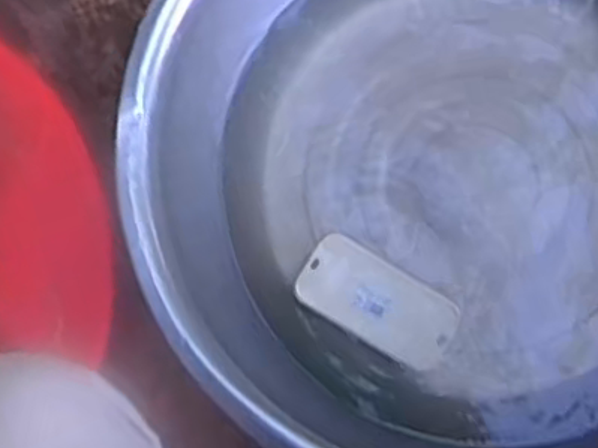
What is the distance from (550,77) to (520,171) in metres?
0.093

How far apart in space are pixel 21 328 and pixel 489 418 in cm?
41.0

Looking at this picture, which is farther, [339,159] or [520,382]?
[339,159]

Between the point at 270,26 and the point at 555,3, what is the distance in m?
0.258

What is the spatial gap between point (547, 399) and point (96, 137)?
448 mm

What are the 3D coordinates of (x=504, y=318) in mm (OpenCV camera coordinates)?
(174, 80, 720)

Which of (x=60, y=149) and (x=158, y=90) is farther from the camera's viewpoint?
(x=60, y=149)

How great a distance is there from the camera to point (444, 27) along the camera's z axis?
781mm

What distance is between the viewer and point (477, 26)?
0.780 m

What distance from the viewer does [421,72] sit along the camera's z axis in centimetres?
77.8

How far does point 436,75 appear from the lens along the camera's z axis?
778 millimetres

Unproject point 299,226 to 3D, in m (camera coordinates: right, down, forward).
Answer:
(0.000, 0.003, 0.765)

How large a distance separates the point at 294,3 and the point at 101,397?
18.17 inches

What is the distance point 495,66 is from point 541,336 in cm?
24.7

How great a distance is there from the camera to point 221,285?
0.708 meters

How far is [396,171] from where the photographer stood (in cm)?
76.4

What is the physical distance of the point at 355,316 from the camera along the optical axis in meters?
0.713

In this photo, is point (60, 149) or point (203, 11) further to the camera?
point (60, 149)

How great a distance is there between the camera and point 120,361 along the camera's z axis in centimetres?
72.4

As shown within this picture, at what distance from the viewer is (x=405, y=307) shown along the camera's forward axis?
717mm

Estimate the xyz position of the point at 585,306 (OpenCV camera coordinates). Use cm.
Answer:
(24.4, 7.0, 72.4)
